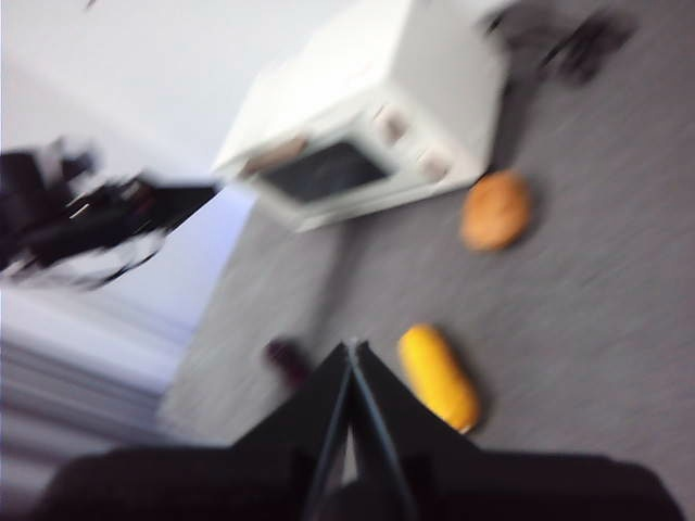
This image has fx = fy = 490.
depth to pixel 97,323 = 1.47 meters
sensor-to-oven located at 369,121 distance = 0.54 meters
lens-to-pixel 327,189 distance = 0.71 meters
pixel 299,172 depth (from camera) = 0.68 meters
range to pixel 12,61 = 1.17 meters
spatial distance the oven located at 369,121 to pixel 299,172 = 0.18 meters
